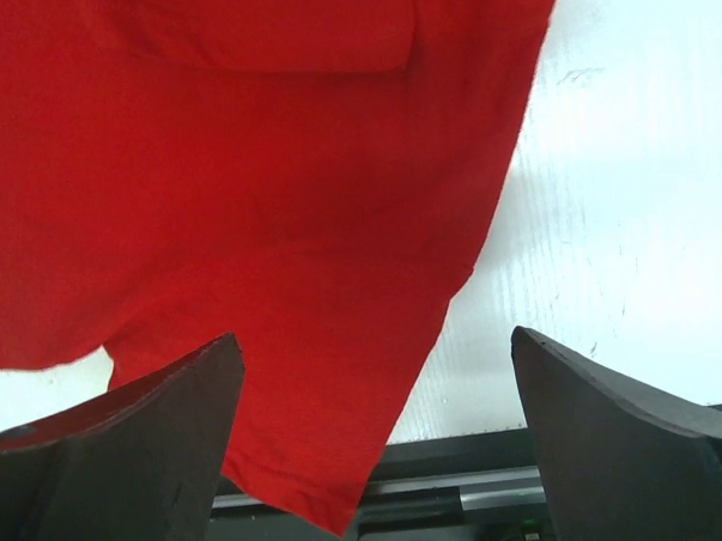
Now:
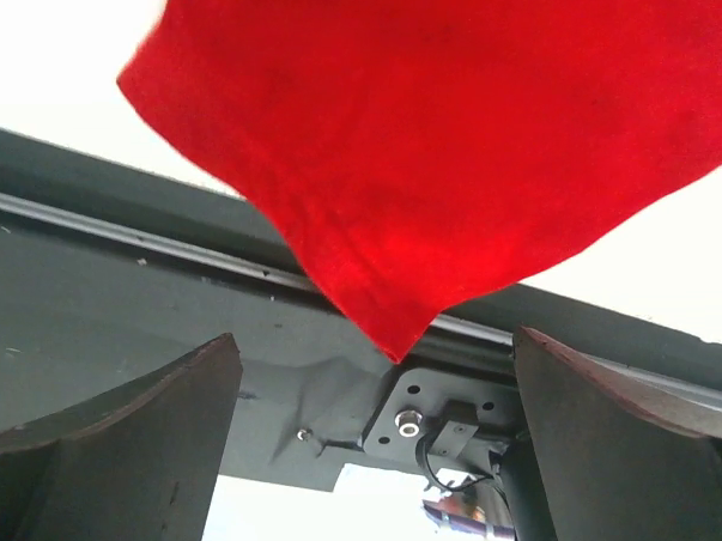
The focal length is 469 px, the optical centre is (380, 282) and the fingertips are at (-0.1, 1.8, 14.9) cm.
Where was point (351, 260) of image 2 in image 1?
[273, 477]
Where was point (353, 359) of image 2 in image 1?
out of view
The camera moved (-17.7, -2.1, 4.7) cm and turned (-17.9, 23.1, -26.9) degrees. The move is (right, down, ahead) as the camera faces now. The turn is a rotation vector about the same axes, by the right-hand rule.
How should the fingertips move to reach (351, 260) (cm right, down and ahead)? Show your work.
Match in image 1: (273, 477)
Lens distortion: small
With the camera's turn undone = (273, 477) rotated by (17.9, -23.1, 26.9) degrees = (1, 221)
Shift in x = 1 − 351 = -350 px
Pixels from centre = 1 − 380 = -379 px
Depth = (focal length × move right − pixels from centre × move ahead) ÷ shift = (469 × (-17.7) − (-379) × 4.7) ÷ (-350) = (-8301.3 − (-1781.3)) ÷ (-350) = -6520 ÷ (-350) = 18.6 cm
Right of the camera = (x − centre x) × depth ÷ focal length = (351 − 380) × 18.6 ÷ 469 = -1.2 cm
Down from the camera = (y − centre y) × depth ÷ focal length = (260 − 282) × 18.6 ÷ 469 = -0.9 cm
Offset = (right, down, depth) − fingertips = (-1.2, -0.9, 18.6) − (-0.1, 1.8, 14.9) = (-1.1, -2.7, 3.7) cm
If I closed now, would that point be between the fingertips? no
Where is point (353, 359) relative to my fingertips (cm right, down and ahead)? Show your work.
Match in image 1: out of view, so can't triangulate
Estimated depth ≈ 21.7 cm
Right of the camera = (x − centre x) × depth ÷ focal length = (353 − 380) × 21.7 ÷ 469 = -1.2 cm
Down from the camera = (y − centre y) × depth ÷ focal length = (359 − 282) × 21.7 ÷ 469 = 3.6 cm
Offset = (right, down, depth) − fingertips = (-1.2, 3.6, 21.7) − (-0.1, 1.8, 14.9) = (-1.1, 1.8, 6.8) cm
If I closed now, would that point be between the fingertips? no
